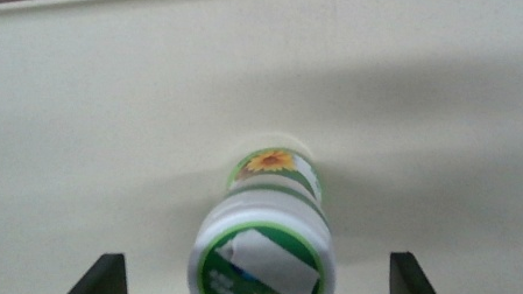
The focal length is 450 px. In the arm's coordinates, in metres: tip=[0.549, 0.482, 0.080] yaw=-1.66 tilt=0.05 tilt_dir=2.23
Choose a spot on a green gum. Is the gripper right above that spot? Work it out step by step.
Green gum: pixel (261, 271)
Spot straight below the gripper: (260, 256)
Offset right in the image ≈ 0.000 m
Offset up in the image ≈ -0.004 m
Image right, in the arm's axes = (cos(yaw), sin(yaw)) = (cos(-1.66), sin(-1.66)) = (-0.089, -0.996)
Image up, in the arm's axes = (-sin(yaw), cos(yaw)) = (0.996, -0.089)
Move = offset right × image right + offset up × image up = 0.000 × (-0.089, -0.996) + (-0.004) × (0.996, -0.089) = (-0.004, 0.000) m
Goal = tip + move = (0.549, 0.482) + (-0.004, 0.000) = (0.545, 0.482) m
Distance to move = √((-0.004)² + 0.000²) = 0.004 m
Lined up (within 0.02 m)? 0.004 < 0.02, so yes
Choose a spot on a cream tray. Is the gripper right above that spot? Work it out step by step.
Cream tray: pixel (470, 90)
Spot straight below the gripper: (260, 256)
Offset right in the image ≈ 0.100 m
Offset up in the image ≈ 0.044 m
Image right, in the arm's axes = (cos(yaw), sin(yaw)) = (cos(-1.66), sin(-1.66)) = (-0.089, -0.996)
Image up, in the arm's axes = (-sin(yaw), cos(yaw)) = (0.996, -0.089)
Move = offset right × image right + offset up × image up = 0.100 × (-0.089, -0.996) + 0.044 × (0.996, -0.089) = (0.035, -0.104) m
Goal = tip + move = (0.549, 0.482) + (0.035, -0.104) = (0.584, 0.378) m
Distance to move = √(0.035² + (-0.104)²) = 0.110 m
Lined up (within 0.02 m)? 0.110 ≥ 0.02, so no
